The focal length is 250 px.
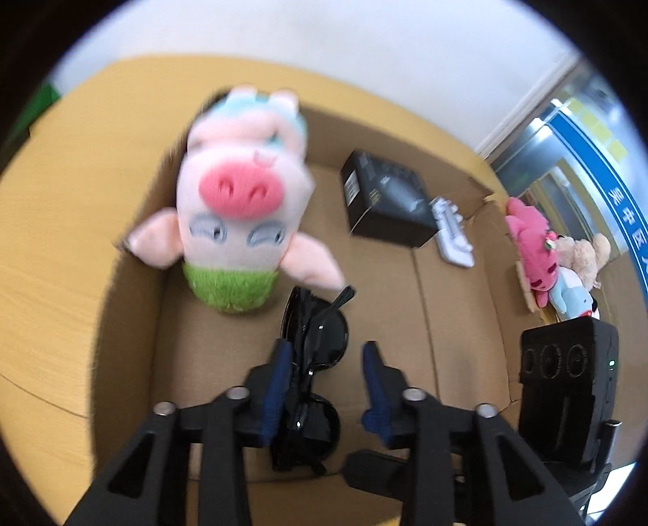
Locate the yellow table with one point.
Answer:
[49,251]

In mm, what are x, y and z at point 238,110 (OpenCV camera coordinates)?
(-63, -121, 140)

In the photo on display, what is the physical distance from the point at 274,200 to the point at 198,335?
0.115m

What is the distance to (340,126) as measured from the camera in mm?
255

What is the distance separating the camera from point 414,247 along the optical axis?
0.984 ft

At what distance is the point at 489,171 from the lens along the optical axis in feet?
2.363

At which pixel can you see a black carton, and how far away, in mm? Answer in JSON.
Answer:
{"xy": [385, 206], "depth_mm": 241}

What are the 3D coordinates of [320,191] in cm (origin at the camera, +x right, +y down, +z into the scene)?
(-0.6, -10.3, 27.9)

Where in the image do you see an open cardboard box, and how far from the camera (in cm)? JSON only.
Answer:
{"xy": [134, 324], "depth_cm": 11.1}

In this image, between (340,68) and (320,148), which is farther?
(340,68)

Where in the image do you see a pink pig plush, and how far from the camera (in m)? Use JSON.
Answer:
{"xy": [239, 219], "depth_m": 0.128}

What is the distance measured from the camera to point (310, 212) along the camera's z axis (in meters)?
0.259

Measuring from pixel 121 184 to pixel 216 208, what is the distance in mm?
193

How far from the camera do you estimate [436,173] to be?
32.1 centimetres

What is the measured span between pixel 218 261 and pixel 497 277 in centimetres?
39.0

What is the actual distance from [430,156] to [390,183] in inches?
4.00

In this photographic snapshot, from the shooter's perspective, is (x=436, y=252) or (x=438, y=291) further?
(x=436, y=252)

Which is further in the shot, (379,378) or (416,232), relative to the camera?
(416,232)

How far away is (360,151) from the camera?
27.8 cm

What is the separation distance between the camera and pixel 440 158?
300 millimetres

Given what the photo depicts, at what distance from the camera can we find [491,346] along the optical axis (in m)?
0.288
